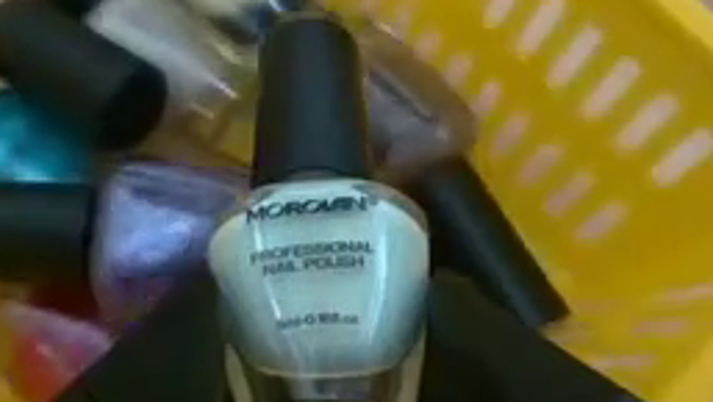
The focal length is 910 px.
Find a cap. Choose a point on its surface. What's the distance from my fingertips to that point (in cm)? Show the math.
Where the fingertips would meet: at (326, 318), depth ≈ 10.9 cm
Cap: at (309, 98), depth ≈ 11.8 cm
Ahead = object depth - fingertip depth = 11.8 - 10.9 = 0.9 cm
Right of the fingertips ≈ -0.1 cm
Down from the fingertips ≈ -2.7 cm
Total distance = √(ahead² + right² + down²) = √(0.9² + (-0.1)² + (-2.7)²) = 2.8 cm
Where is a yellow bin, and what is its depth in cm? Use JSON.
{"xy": [703, 189], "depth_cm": 12.2}
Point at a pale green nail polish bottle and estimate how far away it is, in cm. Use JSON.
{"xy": [317, 317], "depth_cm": 9.3}
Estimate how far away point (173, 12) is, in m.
0.14
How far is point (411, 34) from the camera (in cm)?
15.6
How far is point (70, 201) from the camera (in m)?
0.12
